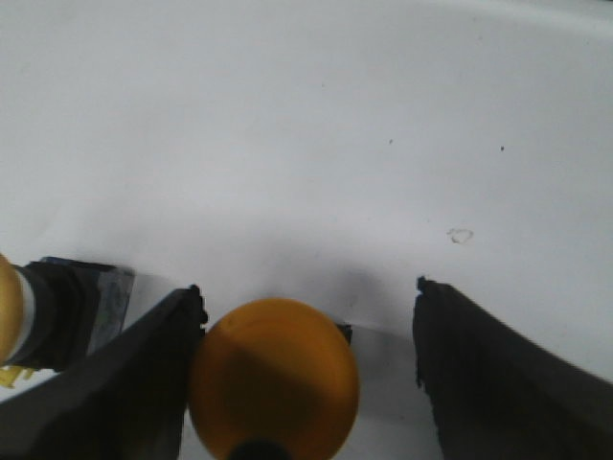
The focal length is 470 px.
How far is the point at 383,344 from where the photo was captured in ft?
0.582

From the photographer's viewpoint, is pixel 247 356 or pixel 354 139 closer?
pixel 247 356

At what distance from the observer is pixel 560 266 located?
180 millimetres

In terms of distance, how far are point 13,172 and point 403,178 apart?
164 mm

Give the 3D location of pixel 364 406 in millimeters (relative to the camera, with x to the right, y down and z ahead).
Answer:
(21, 73, 173)

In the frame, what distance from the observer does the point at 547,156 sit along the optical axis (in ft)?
0.623

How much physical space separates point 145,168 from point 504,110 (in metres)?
0.151

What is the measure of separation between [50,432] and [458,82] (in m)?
0.188

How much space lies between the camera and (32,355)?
5.64 inches

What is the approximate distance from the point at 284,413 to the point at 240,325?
0.021m

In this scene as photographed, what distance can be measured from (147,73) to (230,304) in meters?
0.108

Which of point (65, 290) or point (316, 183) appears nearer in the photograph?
point (65, 290)

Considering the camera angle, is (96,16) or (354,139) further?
(96,16)

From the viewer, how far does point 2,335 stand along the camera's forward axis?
111mm

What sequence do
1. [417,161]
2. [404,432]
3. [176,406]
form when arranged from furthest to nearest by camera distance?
[417,161], [404,432], [176,406]

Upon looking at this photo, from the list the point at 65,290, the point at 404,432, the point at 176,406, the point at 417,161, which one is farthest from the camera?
the point at 417,161

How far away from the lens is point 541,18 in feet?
0.670

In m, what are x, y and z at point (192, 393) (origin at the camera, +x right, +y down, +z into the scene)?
(-0.026, 0.041, 0.106)

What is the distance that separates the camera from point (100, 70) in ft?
0.689

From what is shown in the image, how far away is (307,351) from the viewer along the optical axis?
10.5 cm

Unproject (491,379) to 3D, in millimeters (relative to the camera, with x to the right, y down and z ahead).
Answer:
(33, 30, 83)

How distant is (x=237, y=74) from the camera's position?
206 mm
